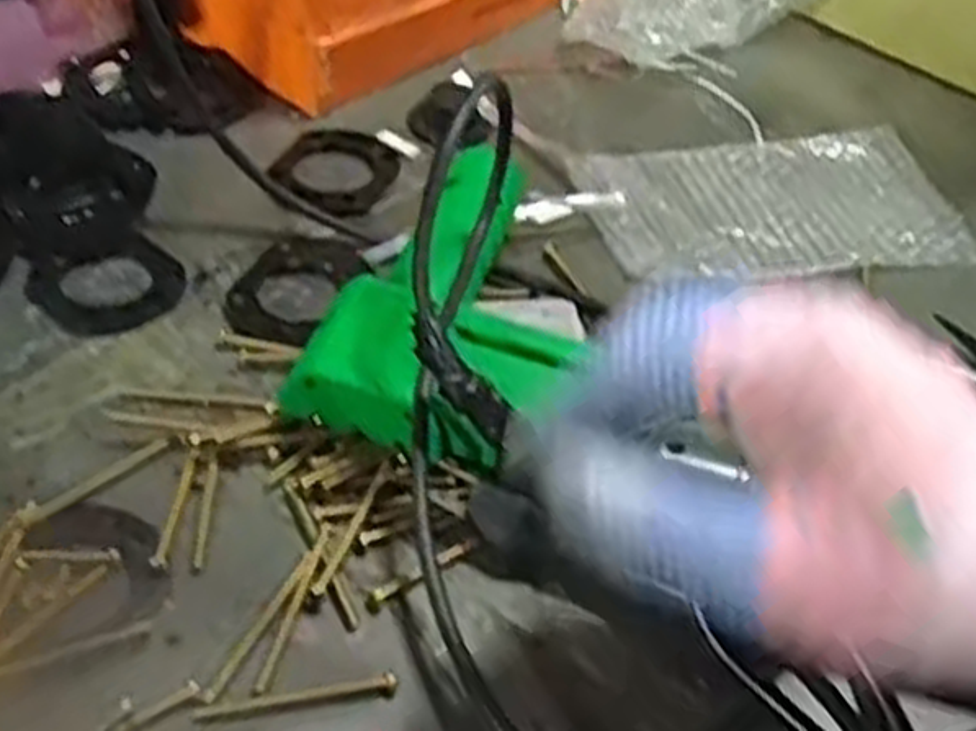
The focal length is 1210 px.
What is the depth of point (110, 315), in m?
0.463
